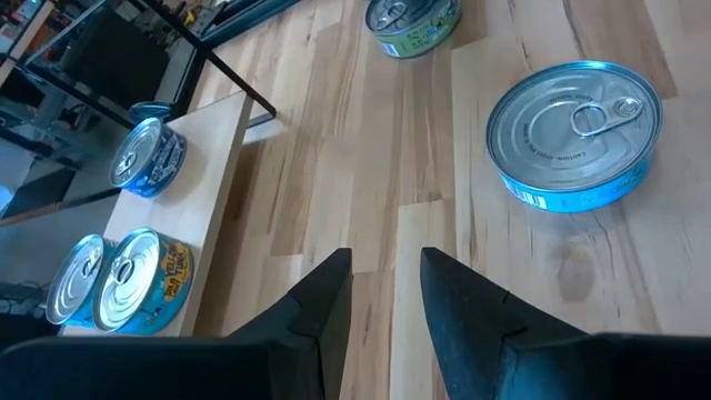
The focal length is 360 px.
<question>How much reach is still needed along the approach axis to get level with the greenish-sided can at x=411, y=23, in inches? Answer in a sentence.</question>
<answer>Along the tool axis, the greenish-sided can at x=411, y=23 sits beyond the tool tip by 10in.</answer>
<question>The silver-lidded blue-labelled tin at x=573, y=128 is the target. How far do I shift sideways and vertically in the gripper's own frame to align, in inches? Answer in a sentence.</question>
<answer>The in-plane displacement from the gripper axis to the silver-lidded blue-labelled tin at x=573, y=128 amounts to 4in right and 1in up.</answer>
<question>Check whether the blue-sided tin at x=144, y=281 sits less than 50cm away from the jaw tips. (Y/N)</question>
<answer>Y</answer>
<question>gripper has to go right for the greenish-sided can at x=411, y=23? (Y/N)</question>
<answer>Y</answer>
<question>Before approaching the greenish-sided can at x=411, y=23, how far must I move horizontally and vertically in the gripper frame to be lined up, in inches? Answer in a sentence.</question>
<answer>To center the greenish-sided can at x=411, y=23 on the tool axis, the gripper moves 1in right and 4in up.</answer>
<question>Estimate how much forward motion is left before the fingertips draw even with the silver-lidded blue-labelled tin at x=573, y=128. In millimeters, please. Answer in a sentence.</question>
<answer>The gripper's remaining advance to be level with the silver-lidded blue-labelled tin at x=573, y=128 is 104mm.</answer>
